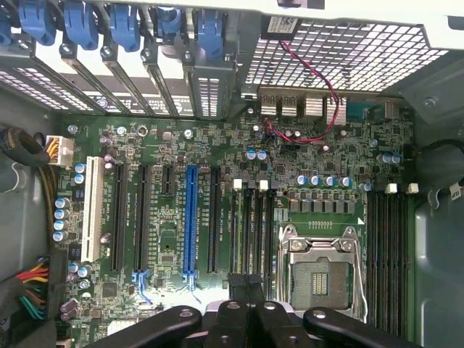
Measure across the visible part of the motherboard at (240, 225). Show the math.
True span ≈ 26.7 cm
Edges: (63, 231), (367, 222)
Apparent span = √((367 - 63)² + (231 - 222)²) = 304 px
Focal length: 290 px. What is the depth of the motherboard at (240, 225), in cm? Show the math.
Distance = focal length · true span / apparent span = 290 · 26.7 / 304 = 25.5 cm
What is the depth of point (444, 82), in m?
0.181
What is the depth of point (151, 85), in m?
0.179
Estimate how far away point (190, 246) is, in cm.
24.4
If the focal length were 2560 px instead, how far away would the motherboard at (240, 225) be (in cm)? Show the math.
Distance = focal length · true span / apparent span = 2560 · 26.7 / 304 = 224.8 cm
